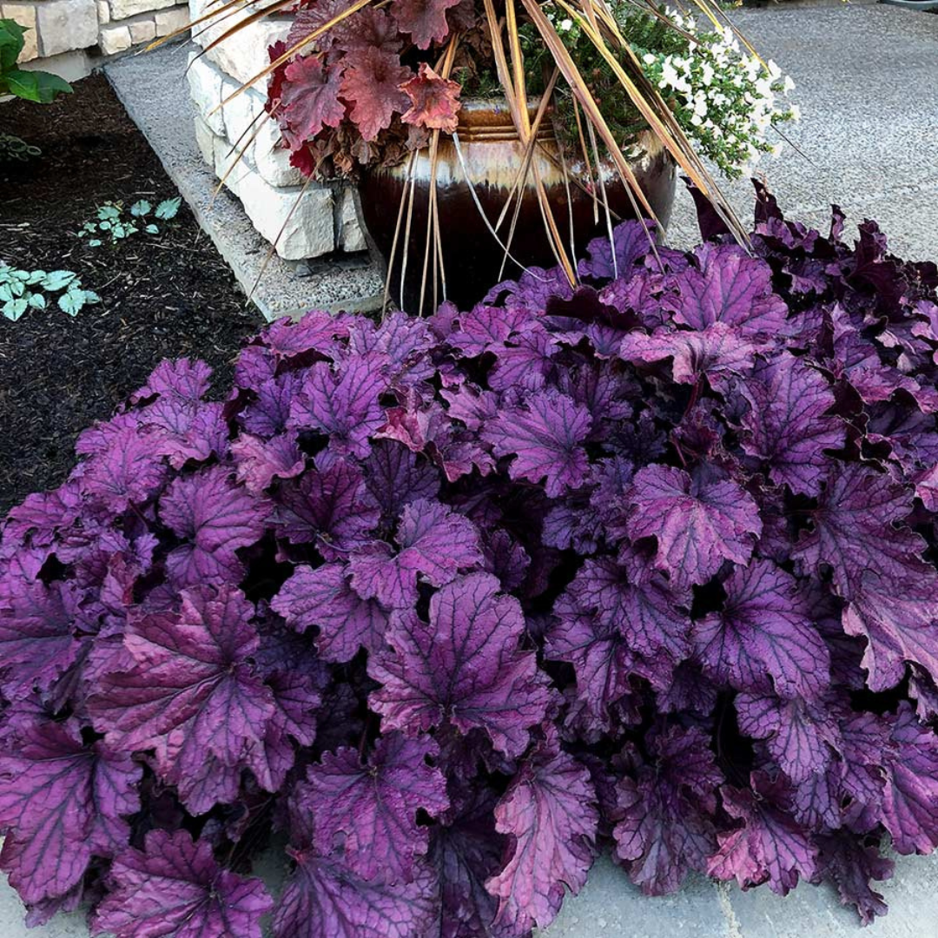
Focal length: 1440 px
The longest visible dimension of the reddish heuchera leaf in pot at (374, 89) is 0.1 m.
In the real scene, the reddish heuchera leaf in pot at (374, 89) and the small green plant at (126, 224) are separated by 0.7 m, point to point.
The maximum extent of the brown glazed ceramic pot at (493, 189) is roughly 0.4 m.
